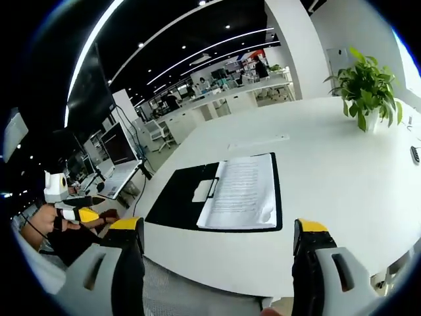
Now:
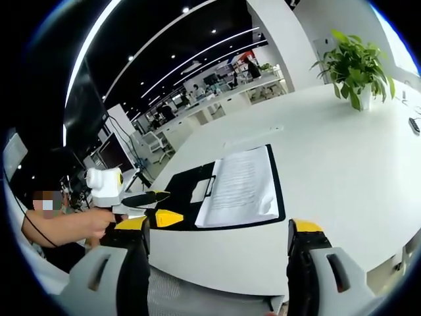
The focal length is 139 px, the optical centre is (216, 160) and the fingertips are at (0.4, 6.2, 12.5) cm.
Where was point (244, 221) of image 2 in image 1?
[244, 227]
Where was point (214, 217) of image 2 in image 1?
[215, 220]
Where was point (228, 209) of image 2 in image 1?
[230, 213]
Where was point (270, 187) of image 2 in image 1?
[271, 197]
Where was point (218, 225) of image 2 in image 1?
[219, 227]
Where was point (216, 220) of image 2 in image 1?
[217, 222]
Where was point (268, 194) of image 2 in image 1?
[268, 204]
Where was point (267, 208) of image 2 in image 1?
[266, 218]
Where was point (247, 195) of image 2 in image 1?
[248, 202]
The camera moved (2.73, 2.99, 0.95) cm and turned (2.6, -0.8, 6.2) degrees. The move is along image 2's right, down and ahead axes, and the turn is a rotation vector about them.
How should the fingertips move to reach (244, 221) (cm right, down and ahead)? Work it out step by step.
In image 1: (244, 227)
Lens distortion: too large to triangulate
Depth by eye ~ 28.8 cm
Right of the camera ~ 6.4 cm
Down from the camera ~ 13.7 cm
From the fingertips = (right, down, depth) - fingertips = (6.4, 13.7, 28.8) - (0.4, 6.2, 12.5) = (6.0, 7.5, 16.3) cm
Would closing now pinch that exact spot? no
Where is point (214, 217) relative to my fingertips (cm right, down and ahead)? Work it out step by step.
In image 1: (215, 220)
Lens distortion: too large to triangulate
Depth by eye ~ 33.6 cm
Right of the camera ~ -0.5 cm
Down from the camera ~ 14.6 cm
From the fingertips = (right, down, depth) - fingertips = (-0.5, 14.6, 33.6) - (0.4, 6.2, 12.5) = (-0.9, 8.4, 21.1) cm
Would closing now pinch that exact spot? no
